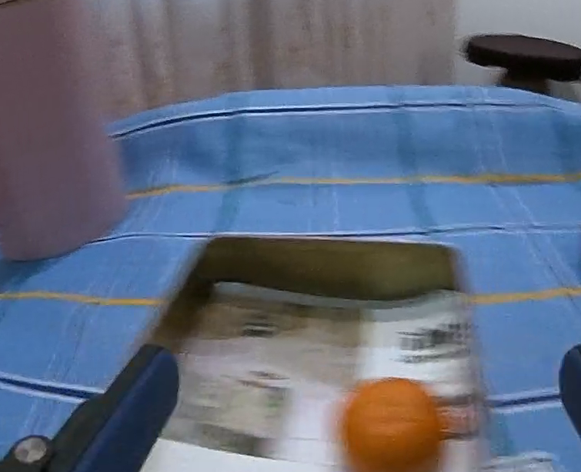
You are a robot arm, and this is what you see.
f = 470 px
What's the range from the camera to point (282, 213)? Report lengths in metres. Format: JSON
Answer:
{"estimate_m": 0.373}
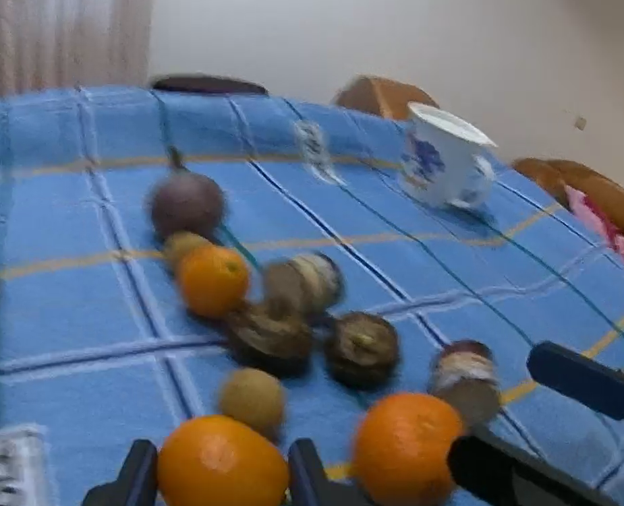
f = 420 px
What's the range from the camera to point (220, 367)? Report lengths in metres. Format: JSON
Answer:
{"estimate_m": 0.171}
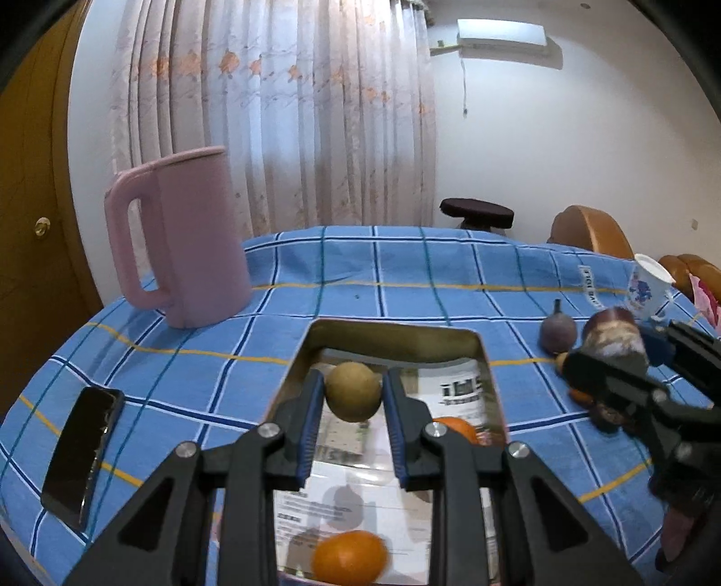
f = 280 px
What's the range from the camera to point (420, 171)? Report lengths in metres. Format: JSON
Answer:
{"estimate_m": 2.006}
